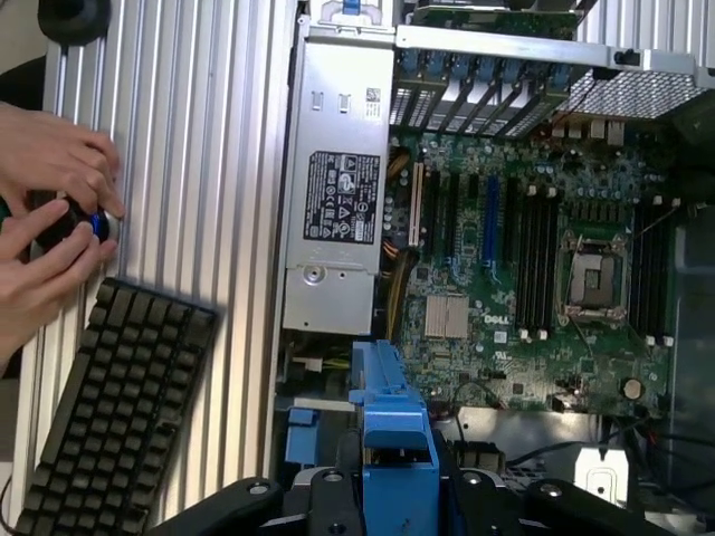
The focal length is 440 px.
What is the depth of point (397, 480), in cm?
11.5
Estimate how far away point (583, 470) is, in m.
0.38
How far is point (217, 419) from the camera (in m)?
0.47
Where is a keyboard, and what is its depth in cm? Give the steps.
Location: (111, 412)
Edges: (59, 403), (174, 444)
Span in pixels = √((174 - 59)² + (444 - 403)²) = 122 px
Actual span ≈ 12.2 cm
Distance = focal length · actual span / span in pixels = 440 · 12.2 / 122 = 44.0 cm
